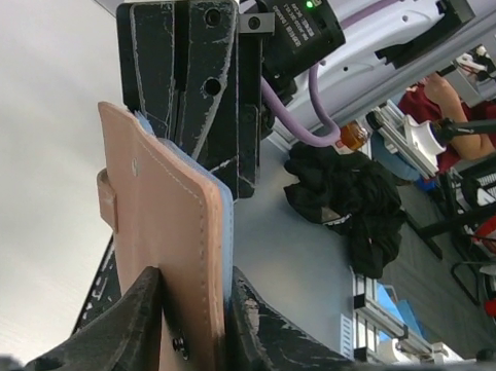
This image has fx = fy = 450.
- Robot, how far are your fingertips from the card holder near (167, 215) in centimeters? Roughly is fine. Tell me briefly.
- The Euclidean distance from the gripper fingertips to the card holder near (167, 215) is 3 cm.
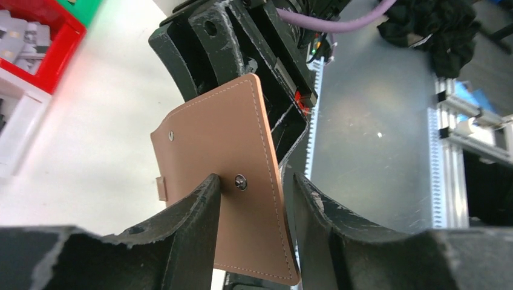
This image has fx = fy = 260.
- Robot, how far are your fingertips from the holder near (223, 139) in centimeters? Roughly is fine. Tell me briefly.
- The Euclidean distance from the gripper fingertips to the holder near (223, 139) is 3 cm.
